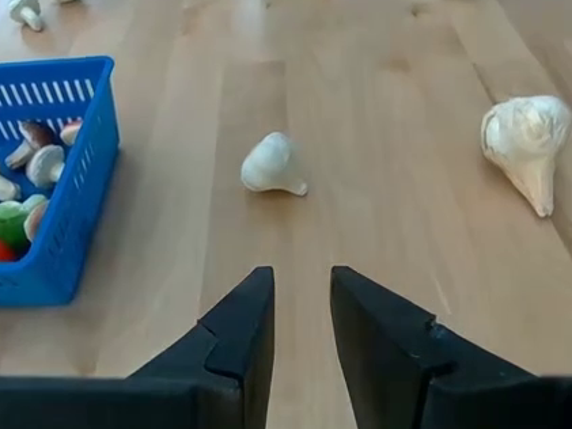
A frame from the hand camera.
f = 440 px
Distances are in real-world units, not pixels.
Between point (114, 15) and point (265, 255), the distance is 12.4 in.
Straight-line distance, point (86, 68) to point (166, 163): 2.9 in.
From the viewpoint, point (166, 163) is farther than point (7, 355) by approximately 3.1 in.
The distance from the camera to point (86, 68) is 10.2 in.
